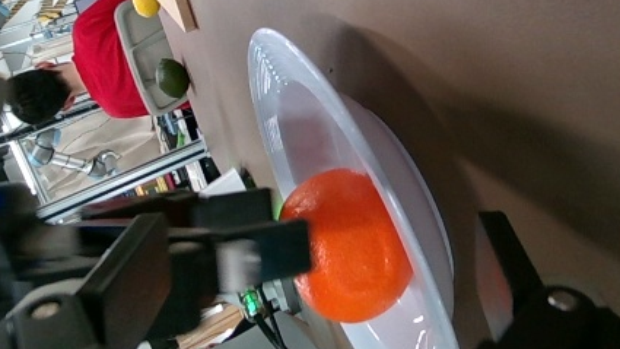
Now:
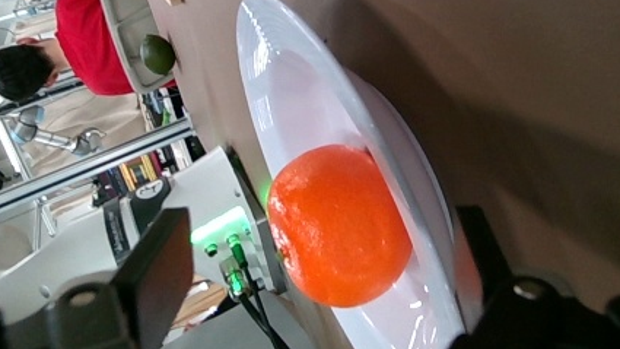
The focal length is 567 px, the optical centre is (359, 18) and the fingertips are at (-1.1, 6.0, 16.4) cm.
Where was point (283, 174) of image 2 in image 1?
[292, 197]
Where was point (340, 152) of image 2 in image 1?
[344, 176]
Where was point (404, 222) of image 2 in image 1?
[403, 243]
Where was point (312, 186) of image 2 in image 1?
[319, 208]
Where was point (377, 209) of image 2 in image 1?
[379, 230]
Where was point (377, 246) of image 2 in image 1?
[380, 264]
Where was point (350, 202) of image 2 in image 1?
[354, 223]
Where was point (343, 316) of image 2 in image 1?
[352, 332]
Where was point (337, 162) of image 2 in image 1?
[341, 186]
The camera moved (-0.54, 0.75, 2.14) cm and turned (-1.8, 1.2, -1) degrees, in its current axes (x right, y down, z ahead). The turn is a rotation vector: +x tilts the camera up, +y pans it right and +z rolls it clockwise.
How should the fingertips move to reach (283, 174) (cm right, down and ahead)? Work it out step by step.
In image 1: (292, 197)
Lens distortion: small
Corrected for the turn = (292, 197) rotated by (1.8, -1.2, 1) degrees = (278, 177)
Parallax in x = 278 - 283 = -5 px, too small to triangulate
Estimated depth ~ 25.5 cm
Right of the camera = (x - centre x) * depth / focal length = (283 - 359) * 25.5 / 567 = -3.4 cm
Down from the camera = (y - centre y) * depth / focal length = (174 - 18) * 25.5 / 567 = 7.0 cm
From the fingertips = (right, down, depth) - fingertips = (-3.4, 7.0, 25.5) - (-1.1, 6.0, 16.4) = (-2.3, 1.0, 9.1) cm
Between the fingers? no
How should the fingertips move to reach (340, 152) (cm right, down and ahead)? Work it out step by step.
In image 1: (344, 176)
Lens distortion: small
Corrected for the turn = (344, 176) rotated by (1.8, -1.2, 1) degrees = (330, 157)
Parallax in x = 330 - 340 = -10 px
Pixels from centre = 330 - 359 = -29 px
Depth = (focal length * move right - pixels from centre * move ahead) / parallax = (567 * (-0.54) - (-29) * 2.14) / (-10) = (-306.18 - (-62.06)) / (-10) = -244.12 / (-10) = 24.4 cm
Right of the camera = (x - centre x) * depth / focal length = (340 - 359) * 24.4 / 567 = -0.8 cm
Down from the camera = (y - centre y) * depth / focal length = (152 - 18) * 24.4 / 567 = 5.8 cm
From the fingertips = (right, down, depth) - fingertips = (-0.8, 5.8, 24.4) - (-1.1, 6.0, 16.4) = (0.3, -0.2, 8.0) cm
Between the fingers? no
